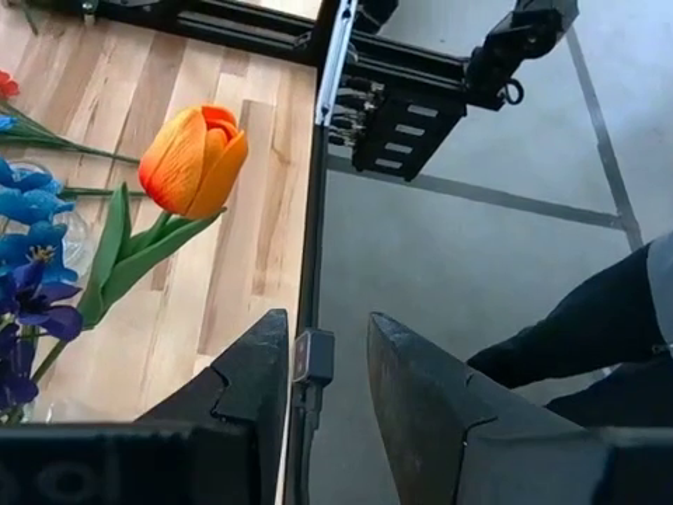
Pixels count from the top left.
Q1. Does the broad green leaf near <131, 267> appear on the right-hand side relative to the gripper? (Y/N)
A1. N

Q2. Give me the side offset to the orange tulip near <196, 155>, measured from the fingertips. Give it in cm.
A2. left: 4.3 centimeters

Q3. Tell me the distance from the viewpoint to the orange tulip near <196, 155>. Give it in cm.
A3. 15.5 centimeters

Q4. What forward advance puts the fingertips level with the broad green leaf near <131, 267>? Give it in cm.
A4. 8.6 centimeters

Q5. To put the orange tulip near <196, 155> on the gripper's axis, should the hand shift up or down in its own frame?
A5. up

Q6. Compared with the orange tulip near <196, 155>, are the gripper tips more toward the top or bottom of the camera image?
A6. bottom

